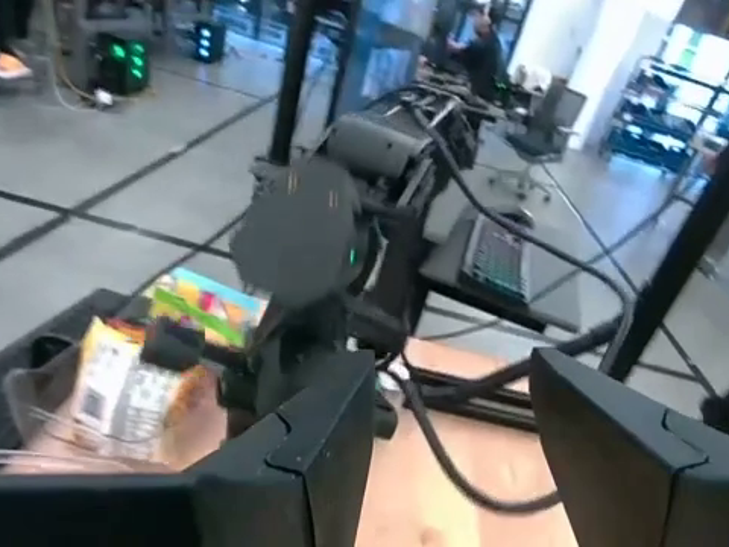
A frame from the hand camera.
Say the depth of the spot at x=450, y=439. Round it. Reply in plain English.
The spot at x=450, y=439 lies at roughly 72 centimeters from the camera.

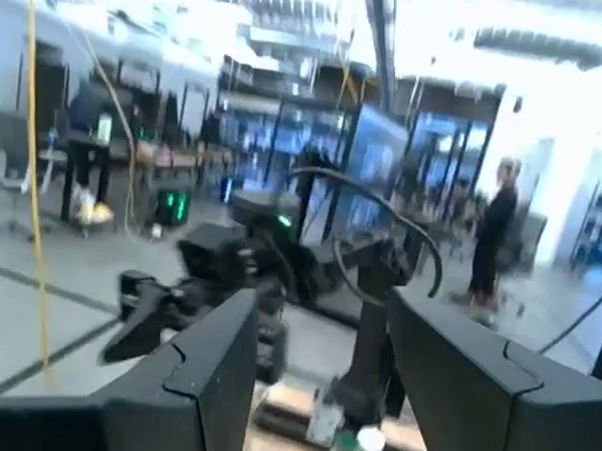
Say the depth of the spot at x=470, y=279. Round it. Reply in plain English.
The spot at x=470, y=279 lies at roughly 488 centimeters from the camera.

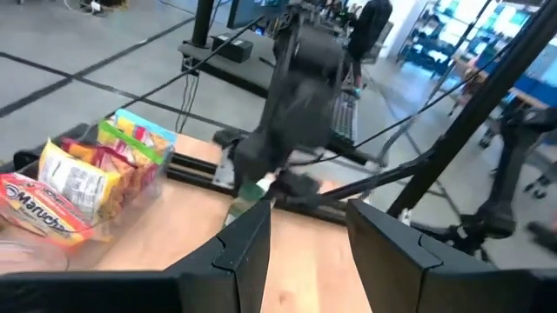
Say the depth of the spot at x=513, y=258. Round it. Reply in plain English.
The spot at x=513, y=258 lies at roughly 234 centimeters from the camera.

